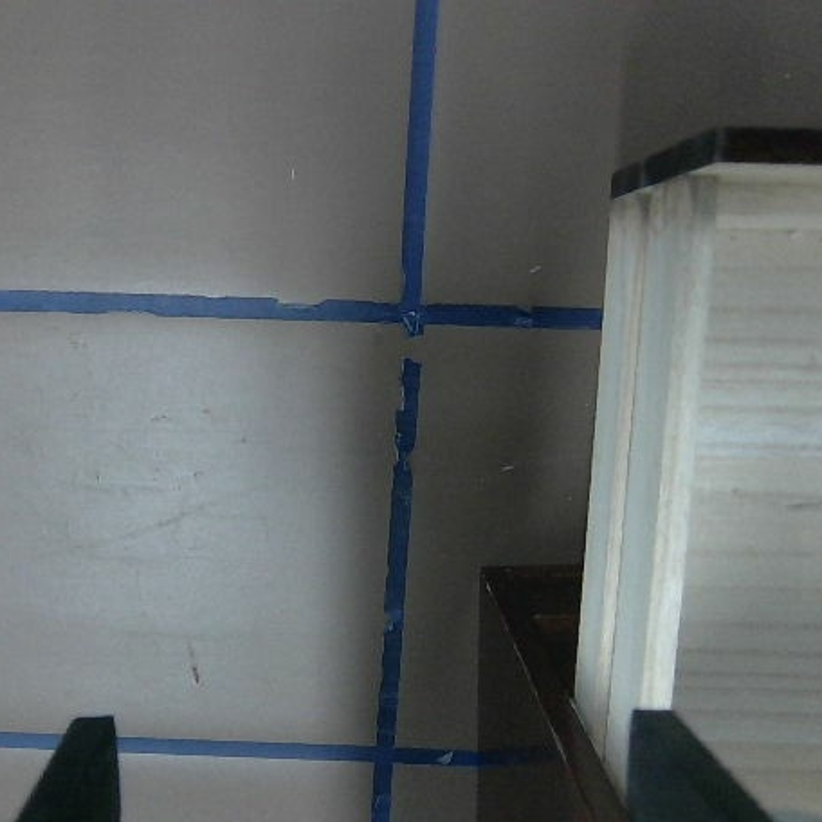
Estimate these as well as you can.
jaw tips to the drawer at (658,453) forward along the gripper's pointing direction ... 8.6 cm
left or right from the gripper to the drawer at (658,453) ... right
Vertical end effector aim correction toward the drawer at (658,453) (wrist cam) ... up
